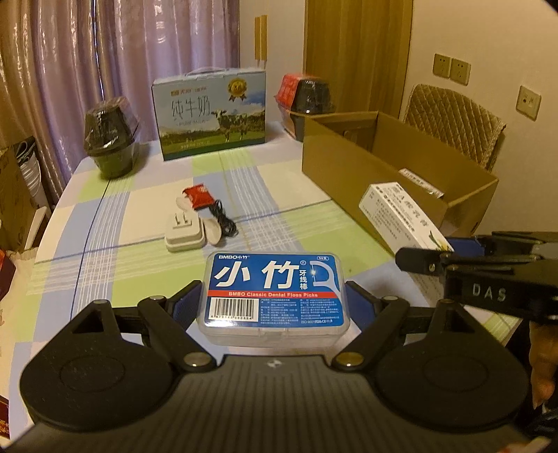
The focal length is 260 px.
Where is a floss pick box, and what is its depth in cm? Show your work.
Location: (273, 296)
Opposite edges: (200, 301), (347, 304)
Size in the image = sqrt((347 - 200)^2 + (304 - 301)^2) = 147 px
Real size ≈ 7.8 cm
Depth = focal length * real size / size in the image = 260 * 7.8 / 147 = 13.8 cm
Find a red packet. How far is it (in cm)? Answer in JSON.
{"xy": [199, 196], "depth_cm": 46.2}
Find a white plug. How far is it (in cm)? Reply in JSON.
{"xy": [184, 232], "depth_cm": 37.5}
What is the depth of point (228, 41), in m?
1.22
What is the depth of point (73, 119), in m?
1.10
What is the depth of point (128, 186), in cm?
51.8
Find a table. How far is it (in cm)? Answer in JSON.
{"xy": [105, 223], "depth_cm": 42.1}
